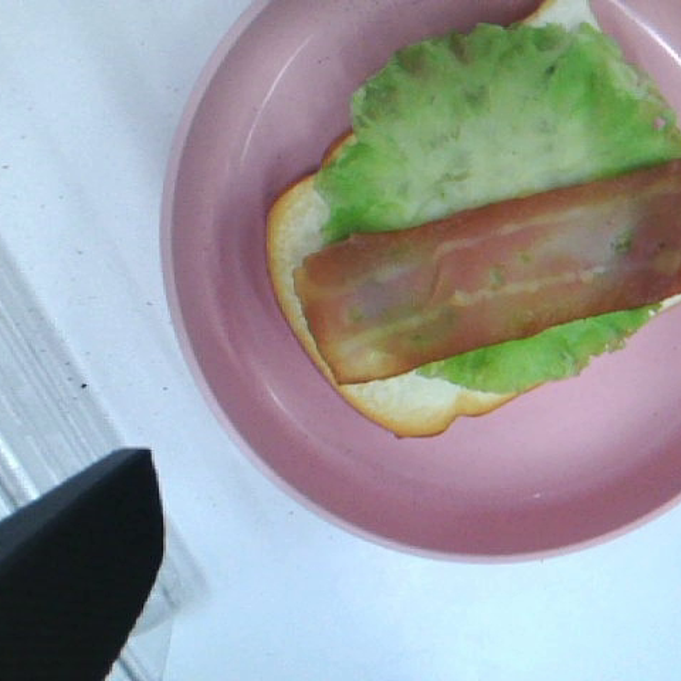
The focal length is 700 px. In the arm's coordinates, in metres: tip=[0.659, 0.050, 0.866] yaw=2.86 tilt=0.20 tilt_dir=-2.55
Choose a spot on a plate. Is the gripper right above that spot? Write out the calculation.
Plate: at (593, 453)
Spot straight below the gripper: (394, 345)
Gap right in the picture ≈ 0.077 m
Gap up in the picture ≈ -0.050 m
Picture right, in the arm's axes = (cos(yaw), sin(yaw)) = (cos(2.86), sin(2.86)) = (-0.961, 0.278)
Picture up, in the arm's axes = (-sin(yaw), cos(yaw)) = (-0.278, -0.961)
Move = gap right × picture right + gap up × picture up = 0.077 × (-0.961, 0.278) + (-0.050) × (-0.278, -0.961) = (-0.060, 0.069) m
Goal = tip + move = (0.659, 0.050) + (-0.060, 0.069) = (0.599, 0.119) m
Length of the move = √((-0.060)² + 0.069²) = 0.091 m
Lined up (within 0.02 m)? 0.091 ≥ 0.02, so no
